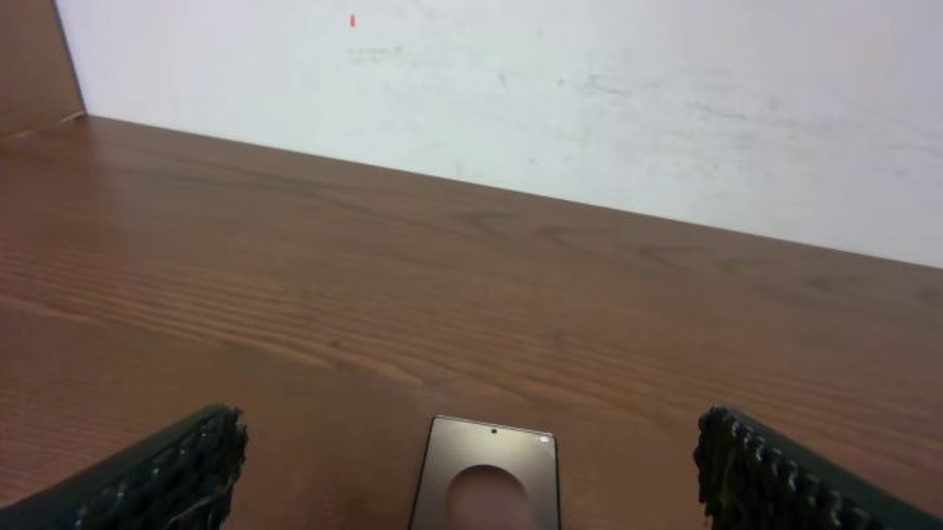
What's the planar correction from the current tool axis to the phone? I need it in centimeters. 0.9 cm right; 15.4 cm down.
Distance from the jaw tips to the phone along the approach axis? I need it in centimeters. 11.2 cm.
